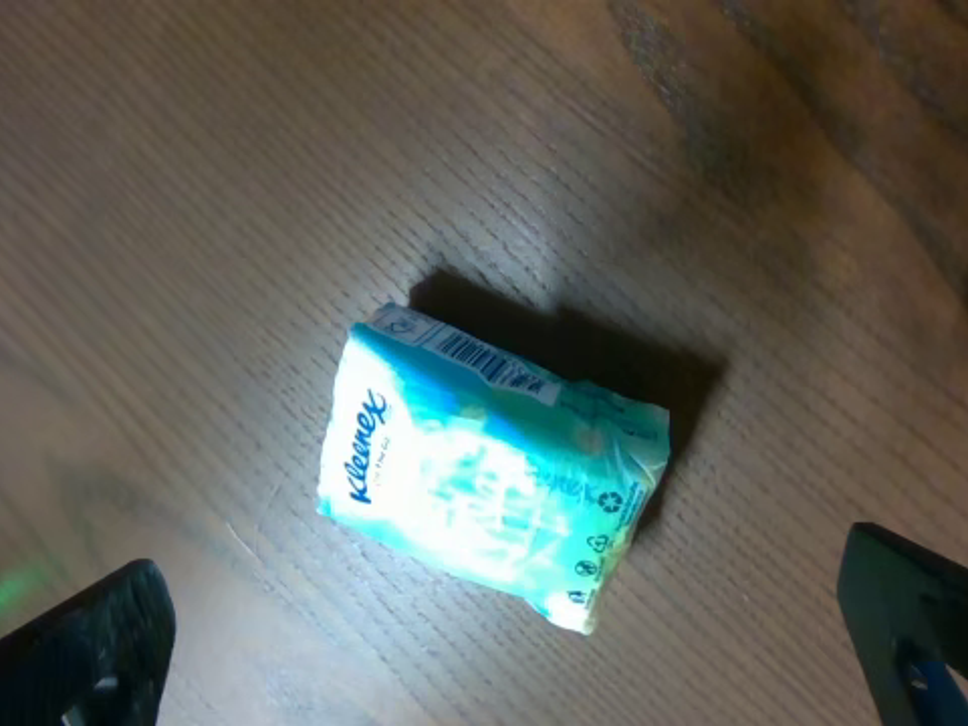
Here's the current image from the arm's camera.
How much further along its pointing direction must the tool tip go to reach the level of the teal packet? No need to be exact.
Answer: About 0.04 m, forward only.
